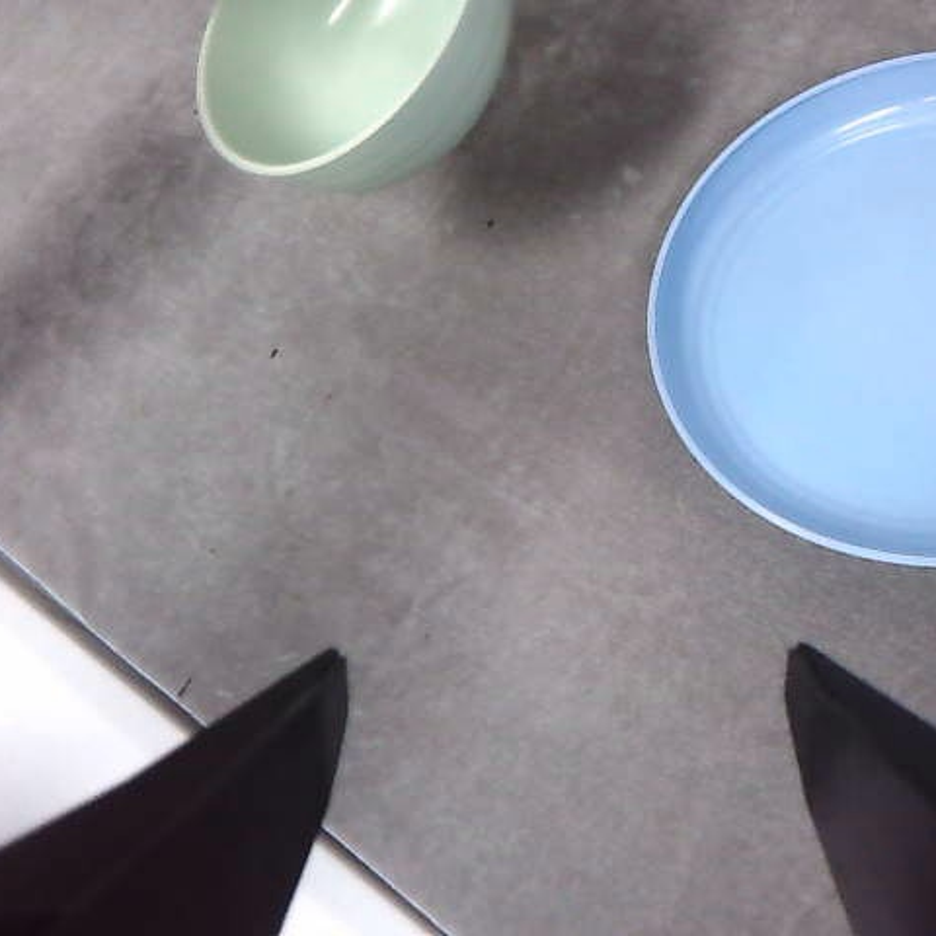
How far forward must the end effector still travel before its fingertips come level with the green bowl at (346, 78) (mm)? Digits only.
330
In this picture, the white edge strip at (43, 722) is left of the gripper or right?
left
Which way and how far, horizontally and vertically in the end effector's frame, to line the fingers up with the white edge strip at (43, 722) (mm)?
left by 233, then down by 177
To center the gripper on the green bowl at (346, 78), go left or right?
left
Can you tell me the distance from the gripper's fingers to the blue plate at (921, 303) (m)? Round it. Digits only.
0.26
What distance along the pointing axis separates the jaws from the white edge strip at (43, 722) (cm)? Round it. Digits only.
22
